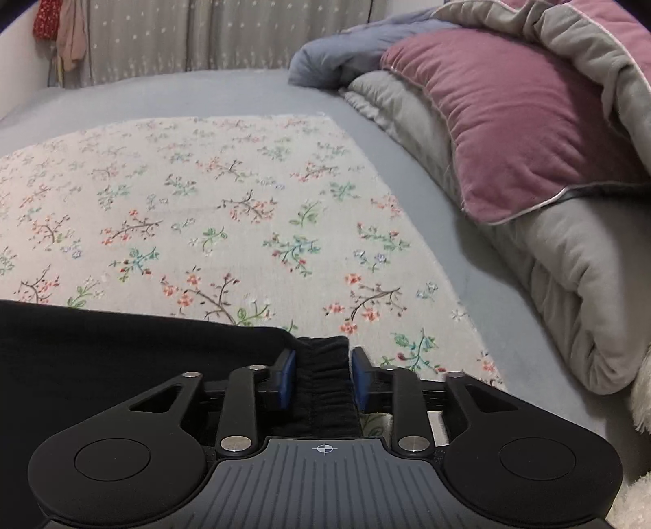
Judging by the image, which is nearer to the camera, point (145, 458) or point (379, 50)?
point (145, 458)

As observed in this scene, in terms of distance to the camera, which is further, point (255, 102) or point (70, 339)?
point (255, 102)

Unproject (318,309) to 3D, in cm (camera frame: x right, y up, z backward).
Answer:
(-0.5, -1.7, -19.5)

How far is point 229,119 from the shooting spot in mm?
455

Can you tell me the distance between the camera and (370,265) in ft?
0.762

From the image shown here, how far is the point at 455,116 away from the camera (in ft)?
0.836

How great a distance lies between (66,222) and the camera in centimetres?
21.8

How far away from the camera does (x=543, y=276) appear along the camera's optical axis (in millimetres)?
224

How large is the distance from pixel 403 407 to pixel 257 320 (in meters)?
0.128

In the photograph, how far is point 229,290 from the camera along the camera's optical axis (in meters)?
0.196

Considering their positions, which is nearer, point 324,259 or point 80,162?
point 324,259

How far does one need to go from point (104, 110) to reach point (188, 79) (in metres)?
0.385

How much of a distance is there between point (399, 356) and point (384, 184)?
8.69 inches

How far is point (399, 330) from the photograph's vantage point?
0.190m

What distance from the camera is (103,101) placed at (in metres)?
0.595

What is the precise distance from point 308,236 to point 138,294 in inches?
5.51

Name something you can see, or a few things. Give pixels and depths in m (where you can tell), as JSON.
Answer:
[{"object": "folded grey duvet", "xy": [570, 293]}, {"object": "floral cloth", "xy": [243, 203], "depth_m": 0.271}, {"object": "gathered waistband", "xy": [323, 378]}, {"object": "grey bed", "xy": [212, 92], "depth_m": 0.629}, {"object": "mauve pillow", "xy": [508, 121], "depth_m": 0.195}, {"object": "black pants", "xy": [121, 366], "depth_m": 0.118}]

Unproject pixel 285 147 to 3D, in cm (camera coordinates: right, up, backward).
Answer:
(-5.5, 18.1, -37.9)
